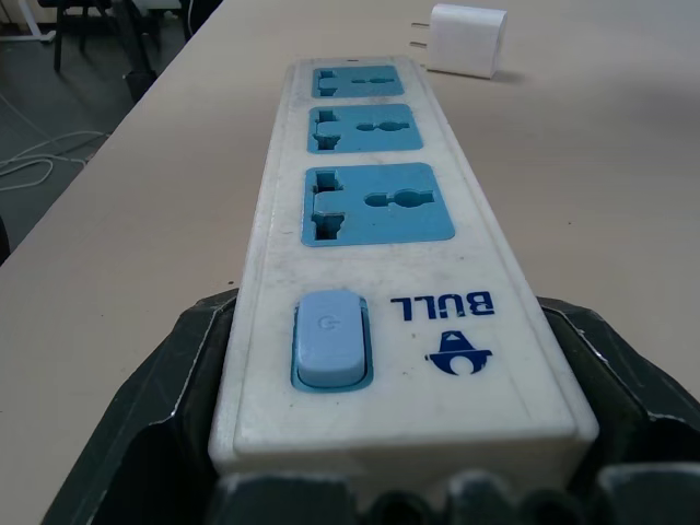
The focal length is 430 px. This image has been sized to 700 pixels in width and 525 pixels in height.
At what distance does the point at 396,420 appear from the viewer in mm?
60

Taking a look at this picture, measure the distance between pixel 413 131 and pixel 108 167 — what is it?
0.166 m

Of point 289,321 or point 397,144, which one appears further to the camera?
point 397,144

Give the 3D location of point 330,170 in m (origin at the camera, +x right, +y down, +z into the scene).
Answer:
(-0.003, -0.023, 0.107)

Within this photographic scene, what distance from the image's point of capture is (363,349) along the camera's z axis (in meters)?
0.064

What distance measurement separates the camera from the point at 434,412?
60mm

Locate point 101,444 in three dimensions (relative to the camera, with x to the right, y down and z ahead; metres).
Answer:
(-0.031, 0.023, 0.054)

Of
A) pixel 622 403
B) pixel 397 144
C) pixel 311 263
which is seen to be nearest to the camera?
pixel 622 403

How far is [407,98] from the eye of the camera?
0.138 metres

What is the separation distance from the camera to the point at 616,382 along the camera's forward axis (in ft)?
0.199

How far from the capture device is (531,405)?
0.061 metres

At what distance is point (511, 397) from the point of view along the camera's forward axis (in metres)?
0.061

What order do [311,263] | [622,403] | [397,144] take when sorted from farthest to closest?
[397,144] > [311,263] > [622,403]

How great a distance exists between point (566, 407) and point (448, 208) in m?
0.046

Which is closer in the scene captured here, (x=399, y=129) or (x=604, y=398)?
(x=604, y=398)

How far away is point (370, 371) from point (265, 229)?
4.0 cm

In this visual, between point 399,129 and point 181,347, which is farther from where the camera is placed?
point 399,129

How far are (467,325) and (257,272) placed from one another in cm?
3.8

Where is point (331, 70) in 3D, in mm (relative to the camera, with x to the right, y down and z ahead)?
(-5, -70, 156)

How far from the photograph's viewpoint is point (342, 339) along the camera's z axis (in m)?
0.065

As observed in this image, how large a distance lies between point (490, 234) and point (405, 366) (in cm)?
3.4

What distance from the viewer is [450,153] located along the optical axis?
11.2cm

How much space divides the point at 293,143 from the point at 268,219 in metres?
0.034
